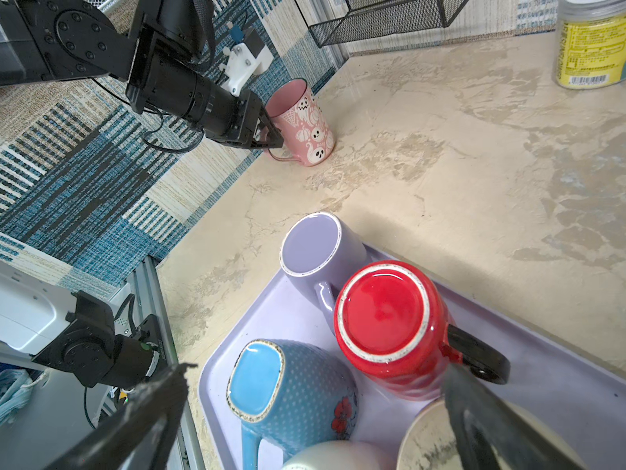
**Question:** As seen by the hand camera, should the hand move up or down to line up on the blue mug seen at x=292, y=387?
**Answer:** Down

**Question:** sideways and vertical correction to aim the gripper at the pink mug seen at x=292, y=108? [inches]
**Answer:** 1.2 in left, 2.4 in up

**Question:** State the lateral offset of the red mug seen at x=399, y=337 with respect to the gripper tips. [inches]
**Answer:** 2.3 in right

**Question:** Robot, is the lavender tray seen at x=623, y=429 under 6.6 in from your finger tips? Answer yes or no.
**Answer:** No

